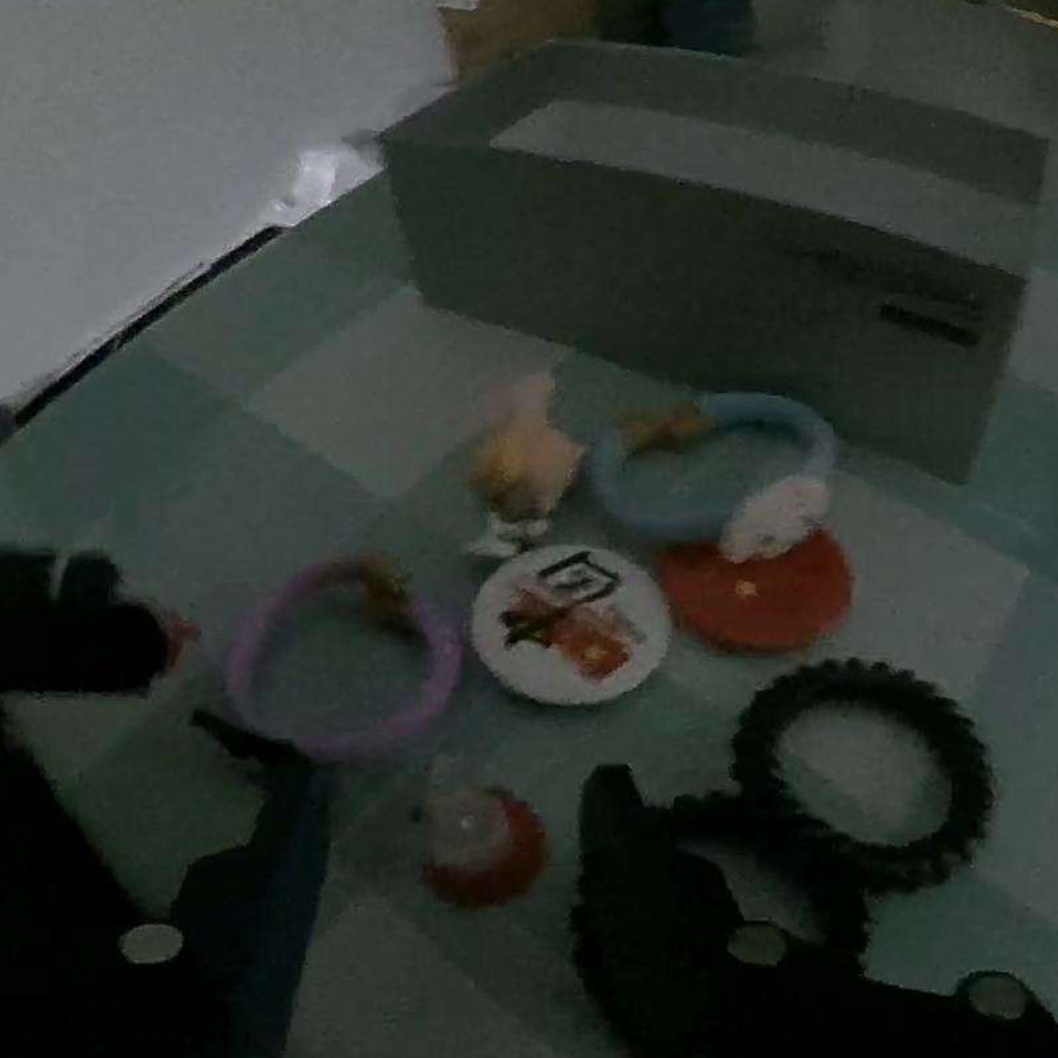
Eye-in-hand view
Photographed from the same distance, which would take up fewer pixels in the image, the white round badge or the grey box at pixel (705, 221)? The white round badge
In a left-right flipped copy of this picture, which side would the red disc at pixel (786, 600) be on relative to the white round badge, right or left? Left
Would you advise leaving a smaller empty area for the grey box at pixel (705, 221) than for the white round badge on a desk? No
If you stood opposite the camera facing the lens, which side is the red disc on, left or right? Left
